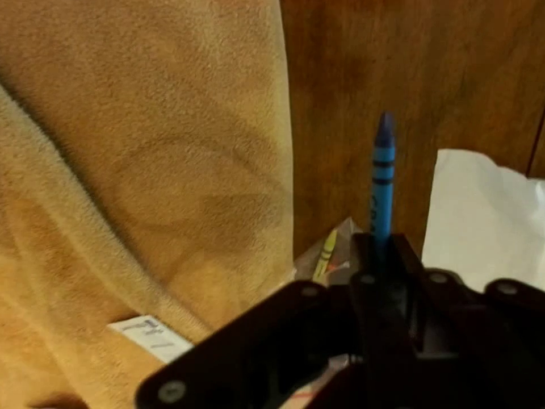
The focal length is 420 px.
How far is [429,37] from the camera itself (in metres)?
0.250

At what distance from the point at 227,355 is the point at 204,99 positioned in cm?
21.1

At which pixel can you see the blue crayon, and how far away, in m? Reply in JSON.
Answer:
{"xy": [383, 176], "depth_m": 0.146}

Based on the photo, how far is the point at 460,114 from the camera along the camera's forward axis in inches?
10.69

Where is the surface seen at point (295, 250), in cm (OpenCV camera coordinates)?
(1.9, 3.7, 33.0)

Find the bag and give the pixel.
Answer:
(344,234)

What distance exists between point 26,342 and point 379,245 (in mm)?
335

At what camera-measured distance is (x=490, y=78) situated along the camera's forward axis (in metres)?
0.260

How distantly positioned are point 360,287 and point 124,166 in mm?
225

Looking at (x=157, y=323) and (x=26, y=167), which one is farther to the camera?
(x=157, y=323)

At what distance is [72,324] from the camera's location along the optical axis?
34.1 cm

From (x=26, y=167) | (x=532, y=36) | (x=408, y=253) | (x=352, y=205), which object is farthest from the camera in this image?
(x=352, y=205)

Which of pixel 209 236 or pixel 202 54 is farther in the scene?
pixel 209 236

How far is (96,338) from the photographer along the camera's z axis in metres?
0.359

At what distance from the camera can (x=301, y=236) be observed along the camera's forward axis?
324 mm

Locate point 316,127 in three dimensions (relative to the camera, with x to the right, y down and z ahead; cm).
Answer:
(3.0, -5.2, 28.1)

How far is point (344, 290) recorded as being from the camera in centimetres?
12.8

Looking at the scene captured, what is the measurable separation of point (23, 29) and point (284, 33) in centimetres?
15.4

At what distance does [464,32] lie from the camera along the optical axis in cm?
24.7
